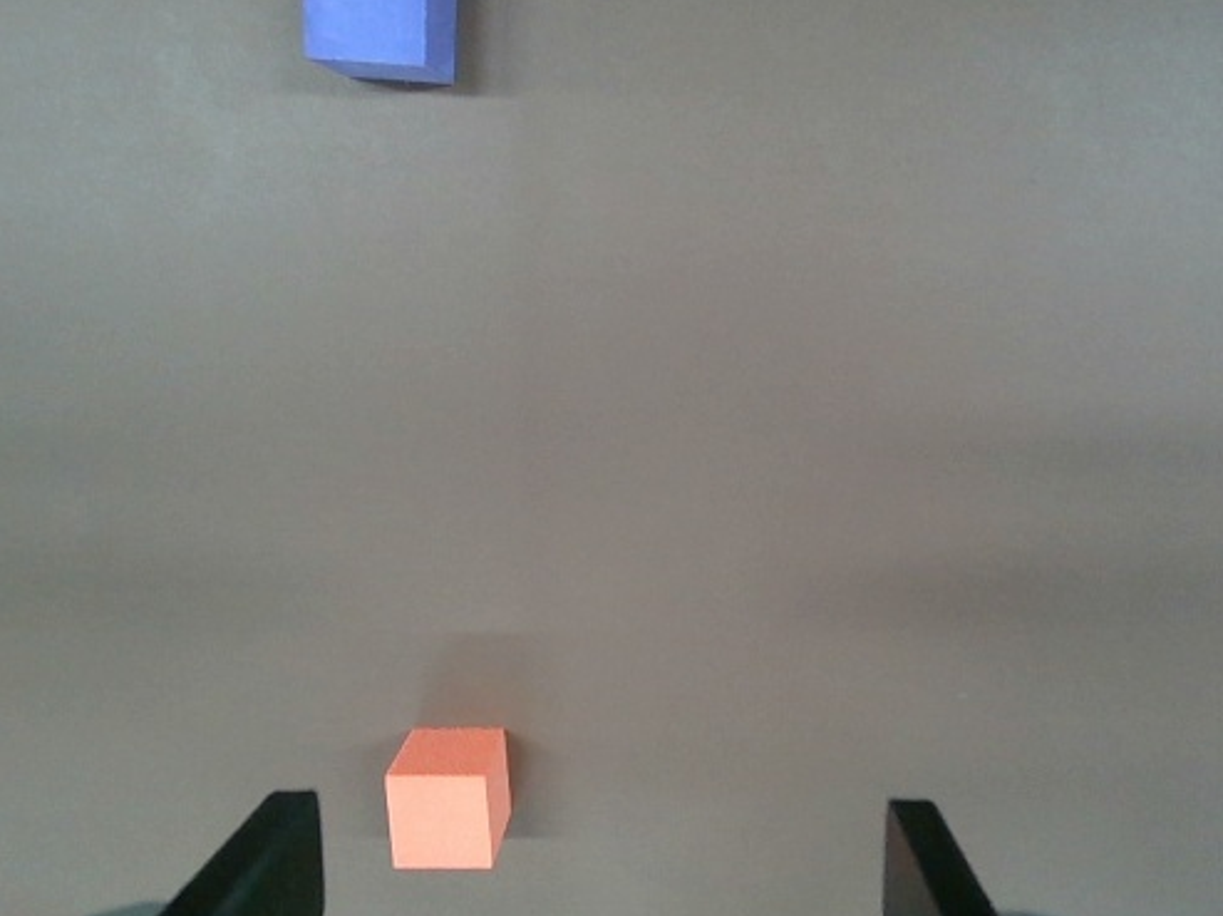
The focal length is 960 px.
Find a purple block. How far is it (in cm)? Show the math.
Pixel: (383, 1)
Edges: (303, 4), (457, 4)
Span in the image = 457 − 303 = 154 px
Actual span ≈ 7.7 cm
Distance = focal length × actual span / span in the image = 960 × 7.7 / 154 = 48.0 cm
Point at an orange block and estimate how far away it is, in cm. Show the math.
Pixel: (447, 800)
Edges: (449, 728), (449, 870)
Span in the image = 870 − 728 = 142 px
Actual span ≈ 8.4 cm
Distance = focal length × actual span / span in the image = 960 × 8.4 / 142 = 56.8 cm
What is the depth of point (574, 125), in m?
0.525
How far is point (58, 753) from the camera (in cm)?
62.2
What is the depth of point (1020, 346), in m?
0.552
